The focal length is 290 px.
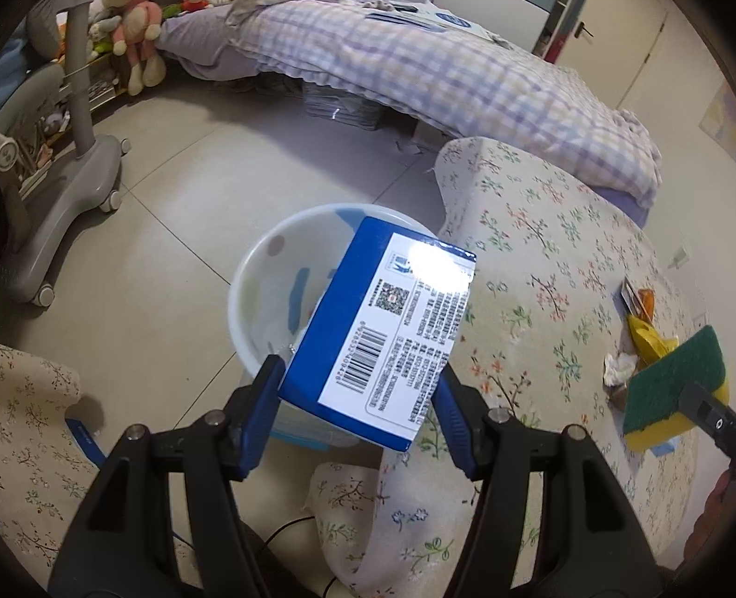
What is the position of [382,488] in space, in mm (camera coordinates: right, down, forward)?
(12, 138, 175)

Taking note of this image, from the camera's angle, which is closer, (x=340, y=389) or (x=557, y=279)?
(x=340, y=389)

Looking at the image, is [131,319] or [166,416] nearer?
[166,416]

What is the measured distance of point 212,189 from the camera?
602mm

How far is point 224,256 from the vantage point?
535mm

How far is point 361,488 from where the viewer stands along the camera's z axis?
259mm

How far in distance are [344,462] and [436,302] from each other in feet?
1.371

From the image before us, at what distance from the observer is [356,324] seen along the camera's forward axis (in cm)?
11.0

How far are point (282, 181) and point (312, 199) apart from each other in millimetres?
102

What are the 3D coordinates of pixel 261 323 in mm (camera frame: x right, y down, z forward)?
(-98, 23, 253)

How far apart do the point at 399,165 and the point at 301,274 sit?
61.9cm

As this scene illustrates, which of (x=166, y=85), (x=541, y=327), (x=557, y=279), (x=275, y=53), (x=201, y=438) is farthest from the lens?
(x=166, y=85)

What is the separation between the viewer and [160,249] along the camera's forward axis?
50.5cm

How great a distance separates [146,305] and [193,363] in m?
0.168

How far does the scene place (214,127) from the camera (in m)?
0.714

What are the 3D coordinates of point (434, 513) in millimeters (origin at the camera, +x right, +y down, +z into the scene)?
(45, 142, 147)

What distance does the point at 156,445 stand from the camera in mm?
59

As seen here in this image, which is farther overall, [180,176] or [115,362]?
[180,176]

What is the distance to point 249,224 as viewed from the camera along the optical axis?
1.908 feet

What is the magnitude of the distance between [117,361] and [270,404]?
0.542 meters

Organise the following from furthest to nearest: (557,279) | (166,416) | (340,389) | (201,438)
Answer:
(166,416), (557,279), (340,389), (201,438)

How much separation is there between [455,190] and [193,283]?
53.2cm

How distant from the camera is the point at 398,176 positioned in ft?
2.470
